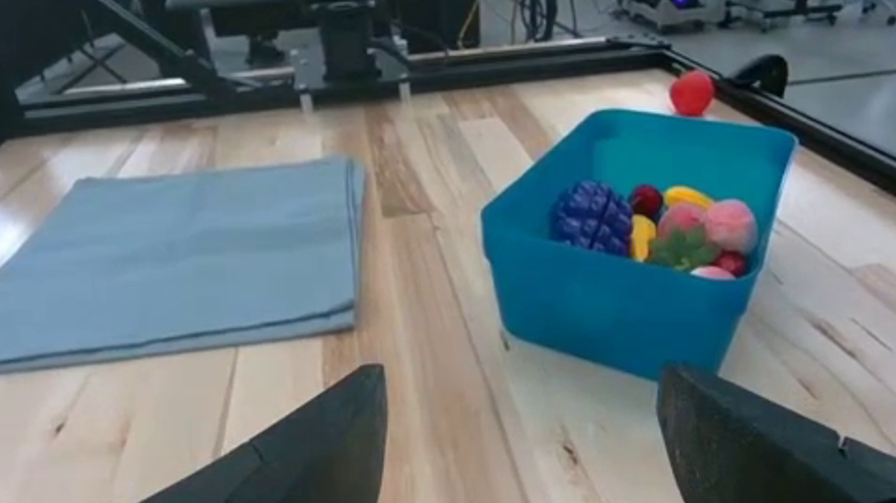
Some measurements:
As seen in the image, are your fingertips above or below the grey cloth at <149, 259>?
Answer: Below.
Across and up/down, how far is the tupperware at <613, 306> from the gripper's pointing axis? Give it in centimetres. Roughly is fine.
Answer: Right 6 centimetres; down 5 centimetres.
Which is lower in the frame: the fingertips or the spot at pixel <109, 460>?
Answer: The spot at pixel <109, 460>.
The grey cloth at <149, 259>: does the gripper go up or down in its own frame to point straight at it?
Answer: Down.
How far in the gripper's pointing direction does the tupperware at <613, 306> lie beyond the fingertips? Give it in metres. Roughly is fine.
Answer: 0.15 metres.
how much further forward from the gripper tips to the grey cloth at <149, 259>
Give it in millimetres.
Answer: 277 millimetres.
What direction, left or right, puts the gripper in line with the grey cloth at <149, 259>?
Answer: Left.
